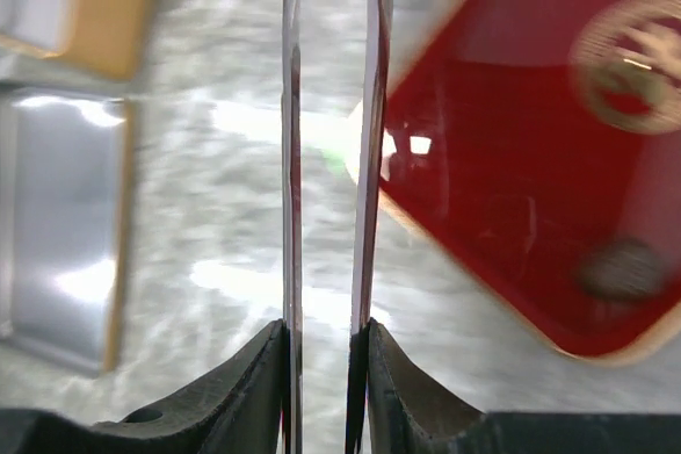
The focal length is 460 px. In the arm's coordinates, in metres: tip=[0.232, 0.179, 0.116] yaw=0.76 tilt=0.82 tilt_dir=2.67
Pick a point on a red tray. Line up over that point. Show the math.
Red tray: at (530, 161)
Where the gripper would land: (401, 289)
Gap right in the picture ≈ 0.063 m
Gap up in the picture ≈ 0.066 m
Picture right, in the arm's axes = (cos(yaw), sin(yaw)) = (cos(0.76), sin(0.76)) = (0.725, 0.689)
Picture up, in the arm's axes = (-sin(yaw), cos(yaw)) = (-0.689, 0.725)
Move = gap right × picture right + gap up × picture up = 0.063 × (0.725, 0.689) + 0.066 × (-0.689, 0.725) = (0.000, 0.091) m
Target = tip + move = (0.232, 0.179) + (0.000, 0.091) = (0.232, 0.270) m
Length of the move = √(0.000² + 0.091²) = 0.091 m
Lined up before the move (within 0.02 m)? 0.091 ≥ 0.02, so no
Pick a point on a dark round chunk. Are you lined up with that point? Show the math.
Dark round chunk: at (625, 272)
Where the gripper would land: (401, 289)
Gap right in the picture ≈ 0.103 m
Gap up in the picture ≈ 0.015 m
Picture right, in the arm's axes = (cos(yaw), sin(yaw)) = (cos(0.76), sin(0.76)) = (0.725, 0.689)
Picture up, in the arm's axes = (-sin(yaw), cos(yaw)) = (-0.689, 0.725)
Move = gap right × picture right + gap up × picture up = 0.103 × (0.725, 0.689) + 0.015 × (-0.689, 0.725) = (0.064, 0.082) m
Target = tip + move = (0.232, 0.179) + (0.064, 0.082) = (0.296, 0.261) m
Length of the move = √(0.064² + 0.082²) = 0.104 m
Lined up (within 0.02 m)? 0.104 ≥ 0.02, so no
